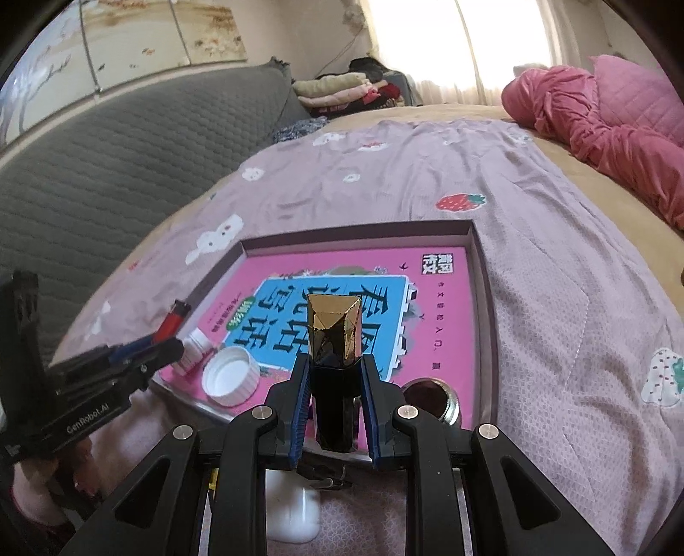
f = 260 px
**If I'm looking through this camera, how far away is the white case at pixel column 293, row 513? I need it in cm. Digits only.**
11.3

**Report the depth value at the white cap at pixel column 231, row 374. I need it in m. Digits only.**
0.194

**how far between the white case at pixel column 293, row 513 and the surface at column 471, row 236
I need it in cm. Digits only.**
27.1

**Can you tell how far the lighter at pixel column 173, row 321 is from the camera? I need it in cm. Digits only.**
17.5

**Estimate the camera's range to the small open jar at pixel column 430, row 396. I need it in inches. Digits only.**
4.7

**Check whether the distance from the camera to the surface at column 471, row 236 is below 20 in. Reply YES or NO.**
YES.

